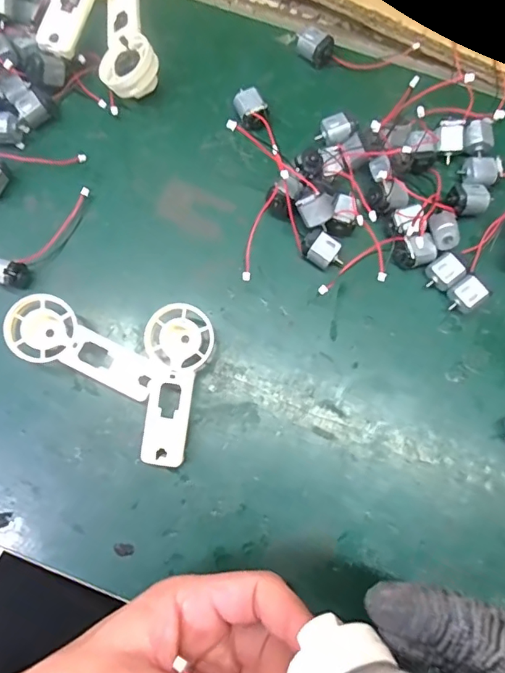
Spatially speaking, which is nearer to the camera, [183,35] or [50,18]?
[50,18]

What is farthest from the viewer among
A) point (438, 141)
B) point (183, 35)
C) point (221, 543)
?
point (183, 35)

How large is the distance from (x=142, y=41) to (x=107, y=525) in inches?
12.39

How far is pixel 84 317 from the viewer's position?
1.046 ft

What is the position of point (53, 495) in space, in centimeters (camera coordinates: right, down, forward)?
(-12.0, 9.6, 29.4)

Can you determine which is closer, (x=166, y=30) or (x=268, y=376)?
(x=268, y=376)

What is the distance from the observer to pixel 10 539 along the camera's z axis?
0.288 meters

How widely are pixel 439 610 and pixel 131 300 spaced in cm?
24.1

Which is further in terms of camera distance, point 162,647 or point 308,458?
point 308,458

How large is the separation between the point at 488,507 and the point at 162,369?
0.212 metres

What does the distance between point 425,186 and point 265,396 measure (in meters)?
0.181

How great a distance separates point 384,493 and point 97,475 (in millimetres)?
174

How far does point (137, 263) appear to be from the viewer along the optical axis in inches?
12.85

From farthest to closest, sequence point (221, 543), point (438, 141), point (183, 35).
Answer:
point (183, 35) → point (438, 141) → point (221, 543)

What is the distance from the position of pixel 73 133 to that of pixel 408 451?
312mm

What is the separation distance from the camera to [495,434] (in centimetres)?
30.1

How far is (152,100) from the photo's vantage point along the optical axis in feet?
1.152

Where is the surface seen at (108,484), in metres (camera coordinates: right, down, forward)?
(-0.087, 0.090, 0.294)

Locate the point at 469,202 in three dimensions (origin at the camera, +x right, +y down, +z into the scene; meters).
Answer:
(0.140, -0.086, 0.314)

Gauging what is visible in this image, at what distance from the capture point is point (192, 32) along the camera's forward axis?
36.4 centimetres

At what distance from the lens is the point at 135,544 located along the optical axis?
287 millimetres

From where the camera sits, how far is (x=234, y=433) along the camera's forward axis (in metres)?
0.302

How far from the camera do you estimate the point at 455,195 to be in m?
0.318
